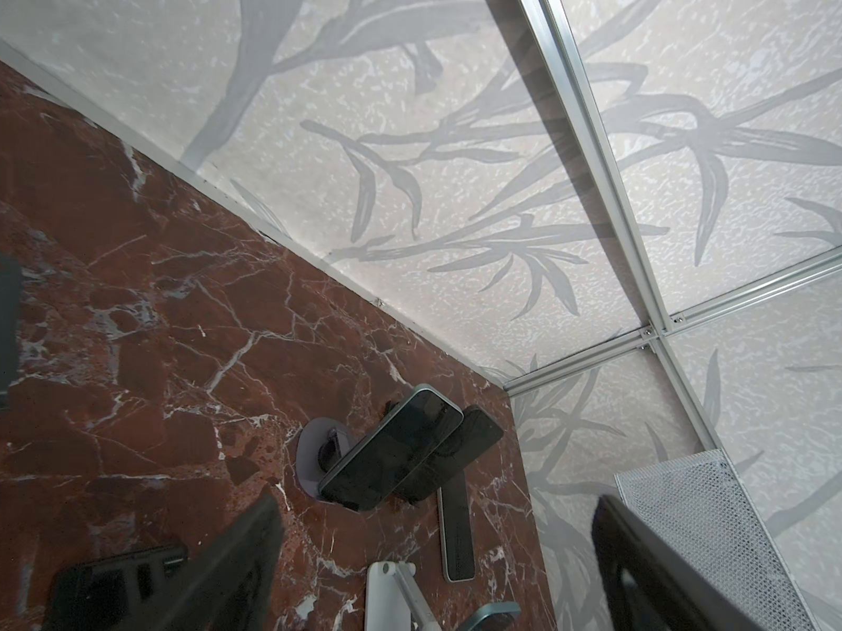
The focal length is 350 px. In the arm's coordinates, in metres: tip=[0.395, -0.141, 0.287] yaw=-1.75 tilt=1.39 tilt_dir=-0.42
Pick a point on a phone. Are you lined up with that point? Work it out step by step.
Phone: at (420, 421)
Going straight down, the gripper lands at: (58, 625)
Gap right in the picture ≈ 0.156 m
Gap up in the picture ≈ 0.145 m
Picture right, in the arm's axes = (cos(yaw), sin(yaw)) = (cos(-1.75), sin(-1.75)) = (-0.178, -0.984)
Picture up, in the arm's axes = (-sin(yaw), cos(yaw)) = (0.984, -0.178)
Move = gap right × picture right + gap up × picture up = 0.156 × (-0.178, -0.984) + 0.145 × (0.984, -0.178) = (0.115, -0.179) m
Goal = tip + move = (0.395, -0.141) + (0.115, -0.179) = (0.510, -0.320) m
Distance to move = √(0.115² + (-0.179)²) = 0.213 m
Lined up (within 0.02 m)? 0.213 ≥ 0.02, so no
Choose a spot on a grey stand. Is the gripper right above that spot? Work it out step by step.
Grey stand: at (314, 435)
Going straight down, the gripper lands at: (58, 625)
Gap right in the picture ≈ 0.132 m
Gap up in the picture ≈ 0.166 m
Picture right, in the arm's axes = (cos(yaw), sin(yaw)) = (cos(-1.75), sin(-1.75)) = (-0.178, -0.984)
Picture up, in the arm's axes = (-sin(yaw), cos(yaw)) = (0.984, -0.178)
Move = gap right × picture right + gap up × picture up = 0.132 × (-0.178, -0.984) + 0.166 × (0.984, -0.178) = (0.140, -0.159) m
Goal = tip + move = (0.395, -0.141) + (0.140, -0.159) = (0.535, -0.300) m
Distance to move = √(0.140² + (-0.159)²) = 0.212 m
Lined up (within 0.02 m)? 0.212 ≥ 0.02, so no
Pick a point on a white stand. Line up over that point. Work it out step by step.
White stand: at (392, 588)
Going straight down, the gripper lands at: (58, 625)
Gap right in the picture ≈ 0.270 m
Gap up in the picture ≈ 0.052 m
Picture right, in the arm's axes = (cos(yaw), sin(yaw)) = (cos(-1.75), sin(-1.75)) = (-0.178, -0.984)
Picture up, in the arm's axes = (-sin(yaw), cos(yaw)) = (0.984, -0.178)
Move = gap right × picture right + gap up × picture up = 0.270 × (-0.178, -0.984) + 0.052 × (0.984, -0.178) = (0.003, -0.275) m
Goal = tip + move = (0.395, -0.141) + (0.003, -0.275) = (0.398, -0.416) m
Distance to move = √(0.003² + (-0.275)²) = 0.275 m
Lined up already (within 0.02 m)? 0.275 ≥ 0.02, so no
